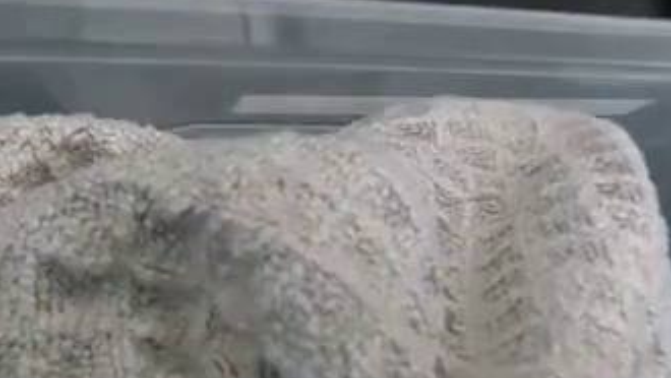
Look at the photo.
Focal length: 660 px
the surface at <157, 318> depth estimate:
71 millimetres
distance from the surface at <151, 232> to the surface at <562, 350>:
46 millimetres
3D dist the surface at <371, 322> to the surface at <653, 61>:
123 millimetres
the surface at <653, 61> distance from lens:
160 millimetres
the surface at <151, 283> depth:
72 millimetres
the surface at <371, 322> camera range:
66 millimetres
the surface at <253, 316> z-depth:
66 millimetres
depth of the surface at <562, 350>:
71 millimetres
